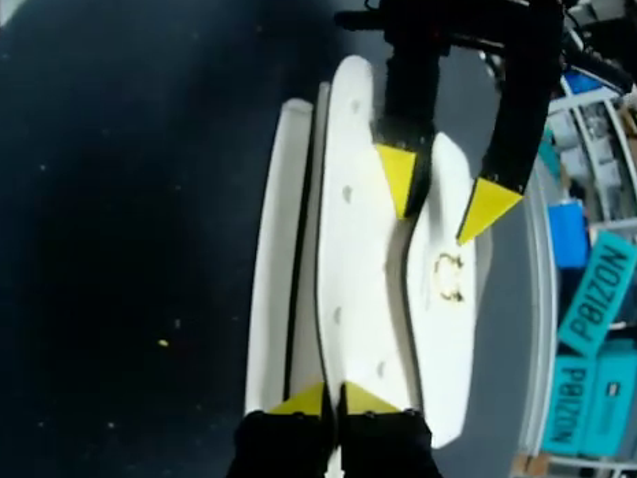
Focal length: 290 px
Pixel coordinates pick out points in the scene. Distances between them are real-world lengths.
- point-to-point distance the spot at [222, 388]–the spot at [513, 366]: 40.2 centimetres
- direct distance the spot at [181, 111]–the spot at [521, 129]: 15.6 centimetres
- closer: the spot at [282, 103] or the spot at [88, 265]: The spot at [88, 265]
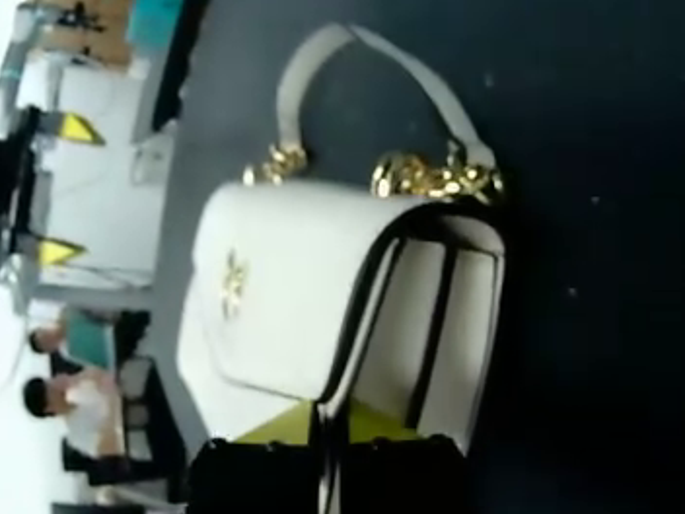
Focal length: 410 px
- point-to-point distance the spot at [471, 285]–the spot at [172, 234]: 56.3 centimetres
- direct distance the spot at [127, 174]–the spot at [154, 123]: 156.5 centimetres
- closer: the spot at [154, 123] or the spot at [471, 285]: The spot at [471, 285]
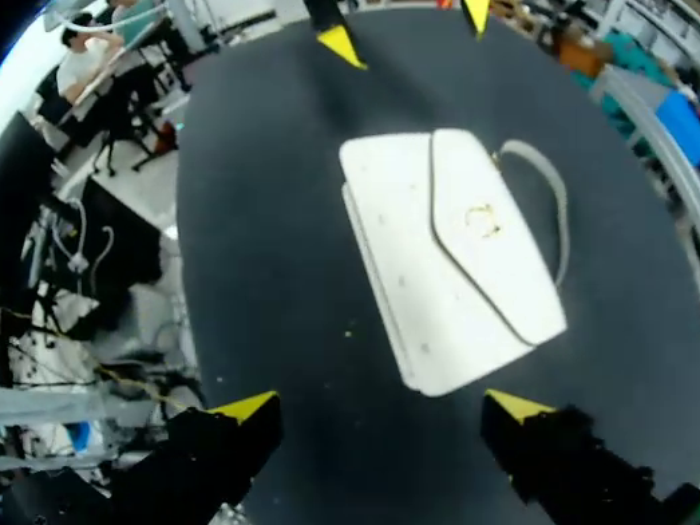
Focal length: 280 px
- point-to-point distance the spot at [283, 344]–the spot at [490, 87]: 42.6 centimetres
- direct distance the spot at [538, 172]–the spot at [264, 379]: 35.9 centimetres
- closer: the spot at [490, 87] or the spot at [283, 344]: The spot at [283, 344]
